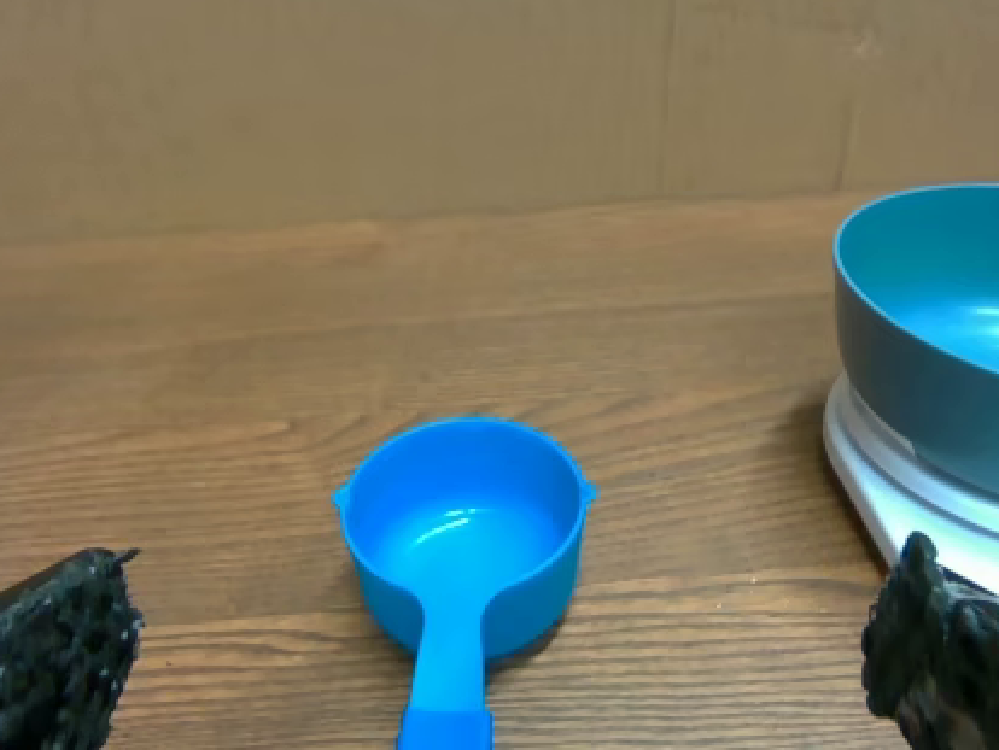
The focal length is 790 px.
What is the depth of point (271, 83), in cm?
55.9
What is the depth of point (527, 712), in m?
0.26
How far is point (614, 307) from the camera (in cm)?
47.8
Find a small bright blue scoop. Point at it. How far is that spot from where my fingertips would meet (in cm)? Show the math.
Where the fingertips would meet: pixel (509, 595), depth ≈ 9.5 cm
Small bright blue scoop: pixel (462, 505), depth ≈ 32.0 cm
Ahead = object depth - fingertip depth = 32.0 - 9.5 = 22.5 cm
Right of the fingertips ≈ -2.1 cm
Down from the fingertips ≈ 4.2 cm
Straight-line distance = sqrt(ahead^2 + right^2 + down^2) = sqrt(22.5^2 + (-2.1)^2 + 4.2^2) = 23.0 cm
